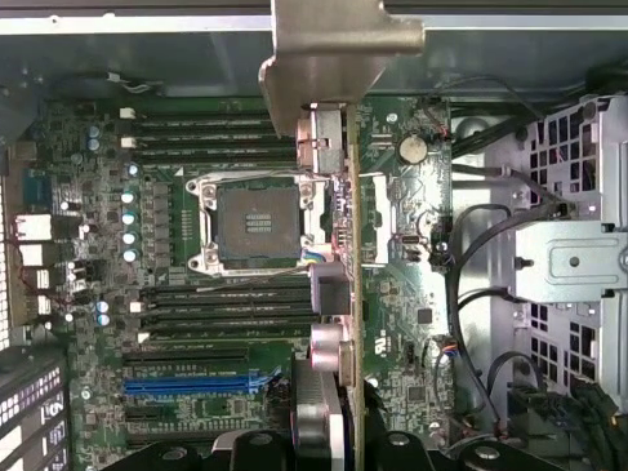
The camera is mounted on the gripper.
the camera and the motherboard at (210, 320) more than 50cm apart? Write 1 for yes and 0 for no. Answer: 0
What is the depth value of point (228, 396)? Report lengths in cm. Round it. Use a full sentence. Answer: The depth of point (228, 396) is 37cm.
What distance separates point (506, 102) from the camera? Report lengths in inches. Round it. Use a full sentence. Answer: Relative to the camera, point (506, 102) sits at a depth of 15in.
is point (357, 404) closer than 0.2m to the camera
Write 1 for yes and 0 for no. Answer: 1
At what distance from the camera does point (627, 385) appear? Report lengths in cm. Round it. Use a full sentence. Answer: In this image, the depth of point (627, 385) is roughly 30cm.
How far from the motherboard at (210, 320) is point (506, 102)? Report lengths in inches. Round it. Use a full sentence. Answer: The straight-line distance between point (506, 102) and the motherboard at (210, 320) is 11in.
